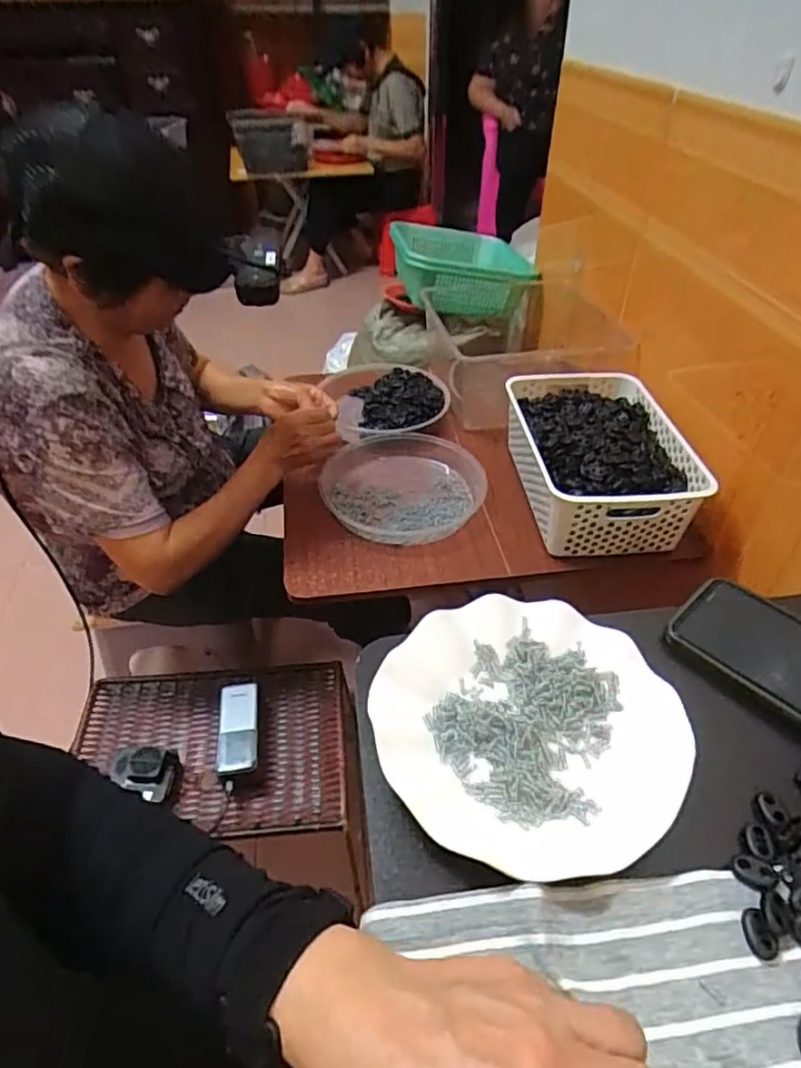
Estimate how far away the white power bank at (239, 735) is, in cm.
82.2
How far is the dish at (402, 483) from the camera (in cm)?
90.5
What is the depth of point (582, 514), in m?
0.83
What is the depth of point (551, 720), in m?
0.37
